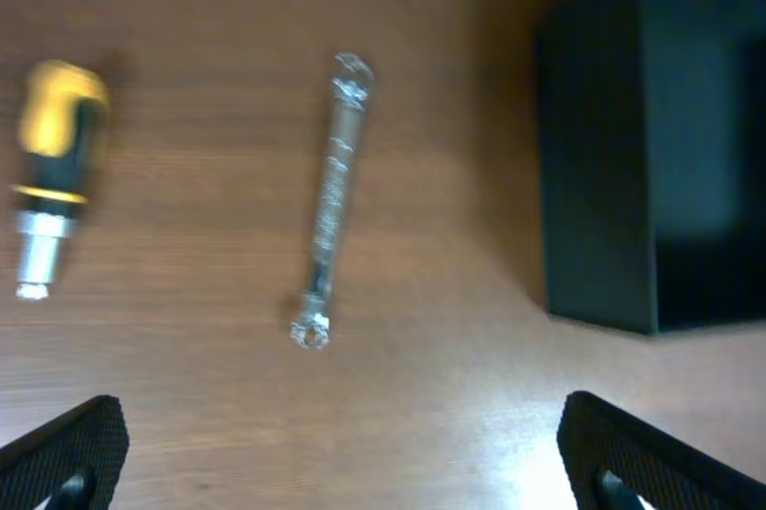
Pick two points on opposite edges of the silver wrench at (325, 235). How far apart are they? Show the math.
True size ≈ 17.4 cm
Edges: (306, 347), (357, 57)
Size in the image = √((357 − 306)² + (347 − 57)²) = 294 px
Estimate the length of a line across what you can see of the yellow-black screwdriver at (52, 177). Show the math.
True size ≈ 12.1 cm
Edges: (30, 299), (73, 65)
Size in the image = √((73 − 30)² + (299 − 65)²) = 238 px
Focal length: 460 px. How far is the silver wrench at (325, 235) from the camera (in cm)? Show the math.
Distance = focal length × true size / size in the image = 460 × 17.4 / 294 = 27.2 cm
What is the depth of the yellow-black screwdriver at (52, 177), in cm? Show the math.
Distance = focal length × true size / size in the image = 460 × 12.1 / 238 = 23.4 cm
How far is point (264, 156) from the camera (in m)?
0.264
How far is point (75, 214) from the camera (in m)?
0.240
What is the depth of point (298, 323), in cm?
26.7
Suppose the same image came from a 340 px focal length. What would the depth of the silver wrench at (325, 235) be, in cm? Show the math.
Distance = focal length × true size / size in the image = 340 × 17.4 / 294 = 20.1 cm
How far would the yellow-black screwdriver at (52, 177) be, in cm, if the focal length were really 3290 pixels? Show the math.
Distance = focal length × true size / size in the image = 3290 × 12.1 / 238 = 167.3 cm
